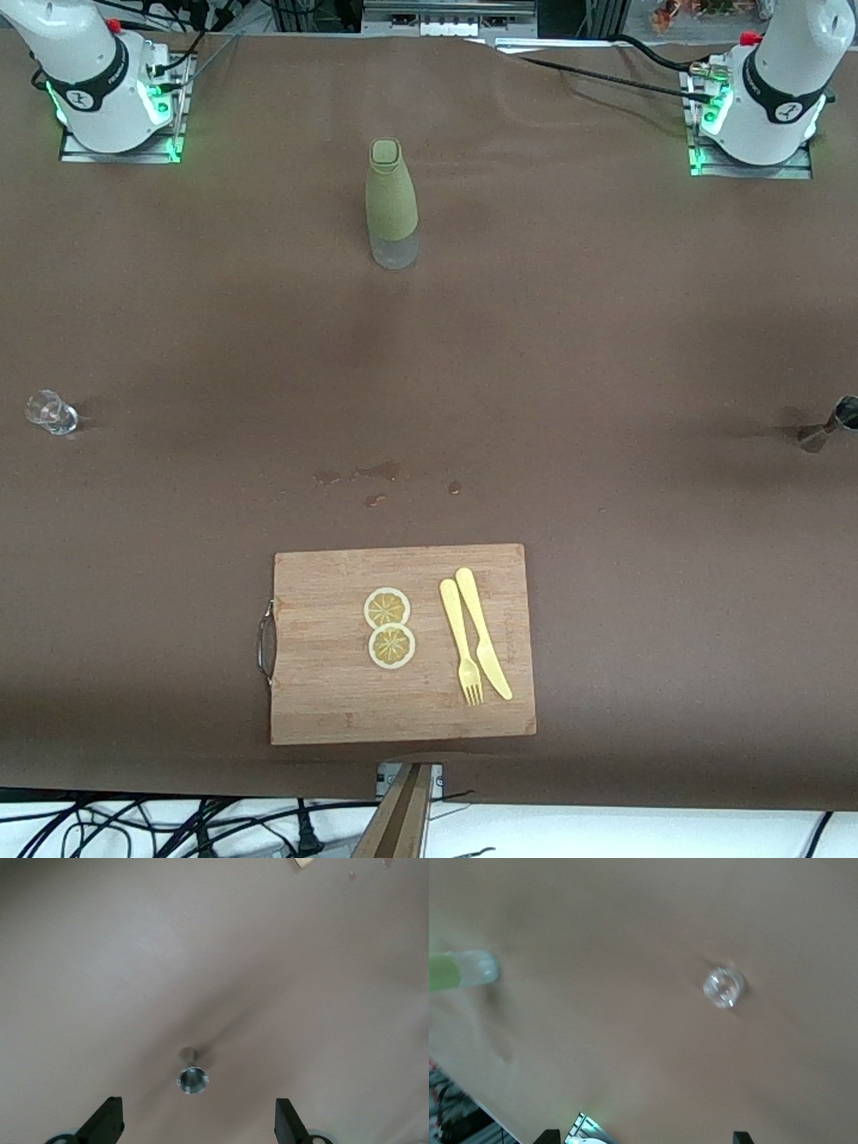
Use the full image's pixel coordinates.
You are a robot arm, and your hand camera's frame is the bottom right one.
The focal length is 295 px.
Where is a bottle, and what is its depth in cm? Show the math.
Location: (458, 970)
Edges: (459, 952), (462, 986)
Span in pixels = √((462 - 459)² + (986 - 952)²) = 34 px
Physical span ≈ 7.1 cm
Distance = focal length × physical span / span in pixels = 295 × 7.1 / 34 = 61.6 cm
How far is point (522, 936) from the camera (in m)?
0.590
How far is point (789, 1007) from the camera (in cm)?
42.8
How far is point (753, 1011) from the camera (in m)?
0.451
